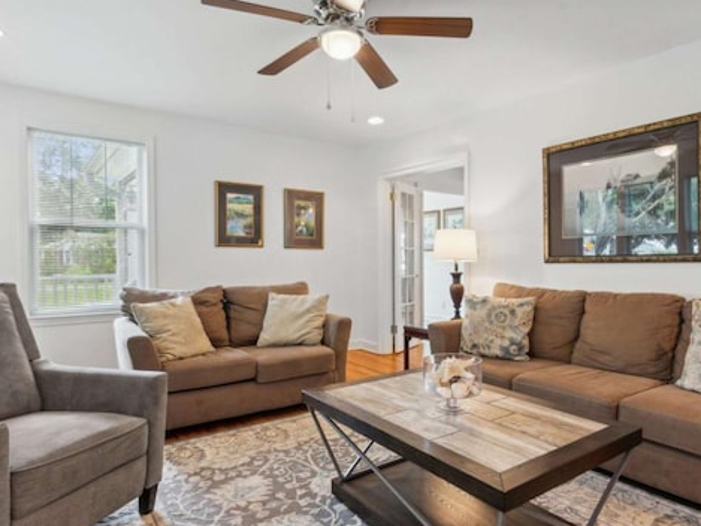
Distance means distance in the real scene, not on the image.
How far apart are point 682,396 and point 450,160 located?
2.90m

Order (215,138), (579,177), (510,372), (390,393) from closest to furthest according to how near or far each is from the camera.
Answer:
(390,393) < (510,372) < (579,177) < (215,138)

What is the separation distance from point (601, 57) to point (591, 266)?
143 centimetres

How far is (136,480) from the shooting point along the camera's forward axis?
1.99m

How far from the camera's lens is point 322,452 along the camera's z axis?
265cm

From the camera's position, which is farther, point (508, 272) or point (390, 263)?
point (390, 263)

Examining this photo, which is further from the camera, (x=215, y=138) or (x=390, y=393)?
(x=215, y=138)

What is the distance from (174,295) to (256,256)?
1.39m

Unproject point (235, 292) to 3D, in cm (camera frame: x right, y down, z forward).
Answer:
(-93, 24, 388)

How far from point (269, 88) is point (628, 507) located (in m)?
3.52

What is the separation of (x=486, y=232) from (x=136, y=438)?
10.1 feet

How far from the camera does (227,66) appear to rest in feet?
10.7

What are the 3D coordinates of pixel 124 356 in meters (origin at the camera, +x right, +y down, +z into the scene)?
(-1.41, 0.59, 3.04)

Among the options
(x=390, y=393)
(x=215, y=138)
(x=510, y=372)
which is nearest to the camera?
(x=390, y=393)

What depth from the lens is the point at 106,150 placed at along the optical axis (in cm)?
422

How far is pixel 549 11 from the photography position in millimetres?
2374

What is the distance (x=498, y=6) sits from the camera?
7.73 feet

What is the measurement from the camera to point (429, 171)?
15.5 feet

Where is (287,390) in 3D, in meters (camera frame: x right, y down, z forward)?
(-0.44, 0.92, 3.37)

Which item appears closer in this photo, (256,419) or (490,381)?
(490,381)

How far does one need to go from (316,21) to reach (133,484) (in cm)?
220

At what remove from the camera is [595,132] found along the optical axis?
3191mm

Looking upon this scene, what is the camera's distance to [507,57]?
9.67ft
